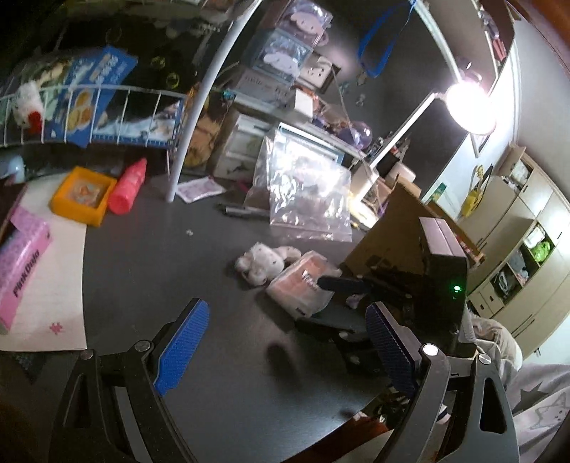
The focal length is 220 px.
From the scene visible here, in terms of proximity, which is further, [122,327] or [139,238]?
[139,238]

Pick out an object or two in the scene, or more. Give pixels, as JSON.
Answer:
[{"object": "pale grey star-printed sleeve", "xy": [542, 410]}]

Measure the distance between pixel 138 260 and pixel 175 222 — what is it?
0.08 metres

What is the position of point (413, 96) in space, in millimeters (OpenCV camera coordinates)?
(482, -544, 572)

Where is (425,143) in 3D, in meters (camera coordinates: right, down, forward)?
(0.526, -0.370, 0.631)

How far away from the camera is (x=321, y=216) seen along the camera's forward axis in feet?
1.30

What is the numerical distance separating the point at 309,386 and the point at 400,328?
0.14m

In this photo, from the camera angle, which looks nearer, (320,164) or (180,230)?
(180,230)

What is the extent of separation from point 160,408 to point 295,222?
323mm

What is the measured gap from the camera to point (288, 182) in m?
0.34

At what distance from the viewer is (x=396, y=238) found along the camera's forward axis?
28.9 centimetres

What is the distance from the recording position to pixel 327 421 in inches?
5.99

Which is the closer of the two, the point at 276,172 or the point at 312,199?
the point at 276,172

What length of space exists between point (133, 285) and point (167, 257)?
0.169ft

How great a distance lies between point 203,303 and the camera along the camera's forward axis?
0.359 feet

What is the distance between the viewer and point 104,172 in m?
0.23

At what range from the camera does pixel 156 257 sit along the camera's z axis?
0.655 feet

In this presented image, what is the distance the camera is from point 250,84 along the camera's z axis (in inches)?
10.96
